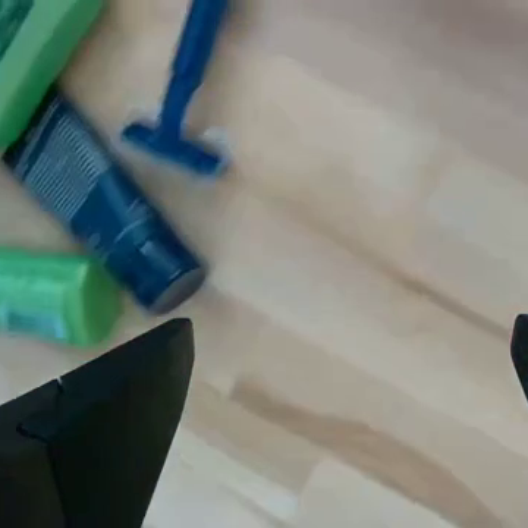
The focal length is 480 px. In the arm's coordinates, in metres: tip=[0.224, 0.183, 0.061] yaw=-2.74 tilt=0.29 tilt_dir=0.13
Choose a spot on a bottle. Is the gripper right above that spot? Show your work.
Bottle: at (3, 288)
Going straight down, the gripper lands at: (400, 260)
Error right in the picture ≈ -0.153 m
Error up in the picture ≈ -0.015 m
Picture right, in the arm's axes = (cos(yaw), sin(yaw)) = (cos(-2.74), sin(-2.74)) = (-0.920, -0.391)
Picture up, in the arm's axes = (-sin(yaw), cos(yaw)) = (0.391, -0.920)
Move = error right × picture right + error up × picture up = -0.153 × (-0.920, -0.391) + (-0.015) × (0.391, -0.920) = (0.135, 0.074) m
Target = tip + move = (0.224, 0.183) + (0.135, 0.074) = (0.359, 0.257) m
Length of the move = √(0.135² + 0.074²) = 0.154 m
Lined up (within 0.02 m)? 0.154 ≥ 0.02, so no
